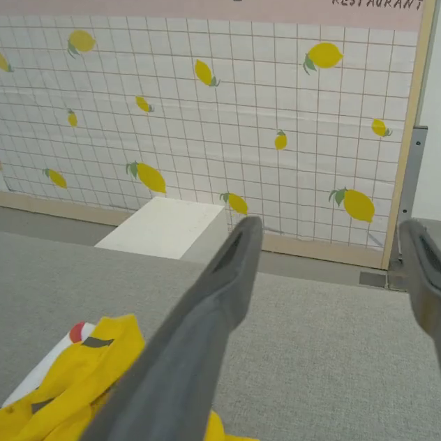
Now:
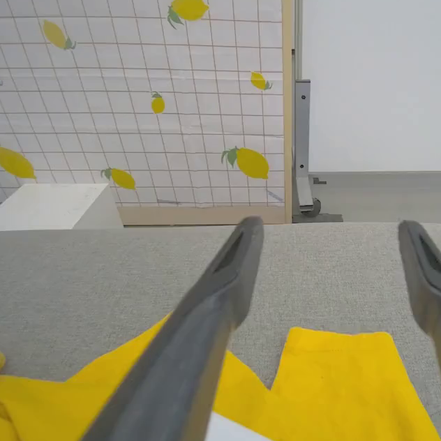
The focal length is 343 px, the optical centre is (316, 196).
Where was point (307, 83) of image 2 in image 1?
[424, 129]
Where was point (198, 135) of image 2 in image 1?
[311, 173]
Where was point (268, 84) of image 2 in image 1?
[388, 132]
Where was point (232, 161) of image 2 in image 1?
[338, 200]
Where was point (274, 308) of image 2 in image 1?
[405, 403]
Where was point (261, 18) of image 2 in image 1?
[392, 68]
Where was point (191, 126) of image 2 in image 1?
[307, 164]
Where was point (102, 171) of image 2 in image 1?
[221, 194]
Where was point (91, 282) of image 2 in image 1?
hidden
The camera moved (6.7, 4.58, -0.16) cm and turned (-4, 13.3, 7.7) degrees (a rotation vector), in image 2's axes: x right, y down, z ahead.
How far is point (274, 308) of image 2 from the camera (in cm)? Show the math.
Same point in image 1: (405, 403)
Lens distortion: small
Without the rotation = (405, 403) rotated by (4, -13.3, -7.7) degrees = (345, 357)
Shift in x = 345 - 274 = 71 px
Pixels from centre = 345 - 316 = 29 px
Depth = (focal length * move right - pixels from centre * move ahead) / shift = (343 * 6.7 - 29 * (-0.16)) / 71 = (2298.1 - (-4.64)) / 71 = 2302.74 / 71 = 32.4 cm
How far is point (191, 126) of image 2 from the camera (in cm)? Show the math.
Same point in image 1: (307, 164)
Lens distortion: small
Without the rotation = (307, 164) rotated by (4, -13.3, -7.7) degrees = (219, 145)
Shift in x = 219 - 191 = 28 px
Pixels from centre = 219 - 316 = -97 px
Depth = (focal length * move right - pixels from centre * move ahead) / shift = (343 * 6.7 - (-97) * (-0.16)) / 28 = (2298.1 - 15.52) / 28 = 2282.58 / 28 = 81.5 cm
